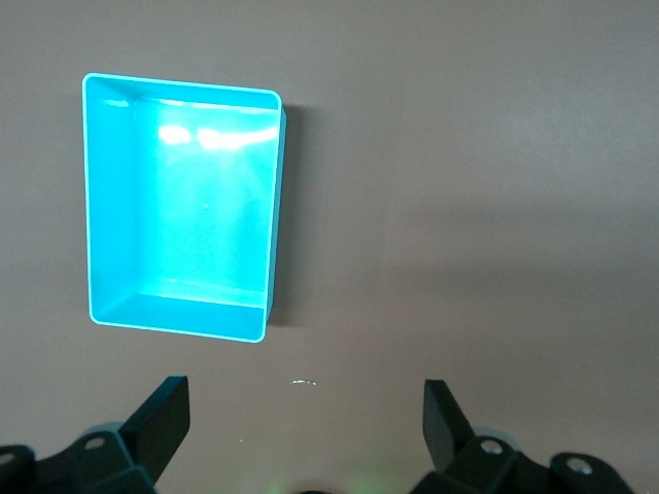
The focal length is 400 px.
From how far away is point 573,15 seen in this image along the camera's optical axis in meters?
0.524

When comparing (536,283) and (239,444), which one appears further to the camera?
(239,444)

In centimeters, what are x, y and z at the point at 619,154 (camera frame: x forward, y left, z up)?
(56.0, -40.6, 13.7)

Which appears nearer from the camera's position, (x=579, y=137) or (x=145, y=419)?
(x=145, y=419)

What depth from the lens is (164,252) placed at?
61.7 cm

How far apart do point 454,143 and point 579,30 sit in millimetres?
214

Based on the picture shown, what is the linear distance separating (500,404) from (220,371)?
46.4cm

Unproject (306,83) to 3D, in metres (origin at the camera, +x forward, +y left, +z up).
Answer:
(0.555, 0.037, 0.234)

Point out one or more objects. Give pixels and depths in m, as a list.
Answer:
- bin (275, 206): 0.533 m

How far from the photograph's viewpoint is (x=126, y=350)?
0.656 m

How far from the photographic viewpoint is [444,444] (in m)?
0.124

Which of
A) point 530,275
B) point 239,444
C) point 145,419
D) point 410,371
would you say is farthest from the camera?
point 239,444

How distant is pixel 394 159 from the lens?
0.573 metres

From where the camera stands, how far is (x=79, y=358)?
662mm

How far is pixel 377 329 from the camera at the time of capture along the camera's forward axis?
0.631 metres

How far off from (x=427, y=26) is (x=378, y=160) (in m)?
0.187

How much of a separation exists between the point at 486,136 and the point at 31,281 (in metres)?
0.735

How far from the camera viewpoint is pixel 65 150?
0.587m
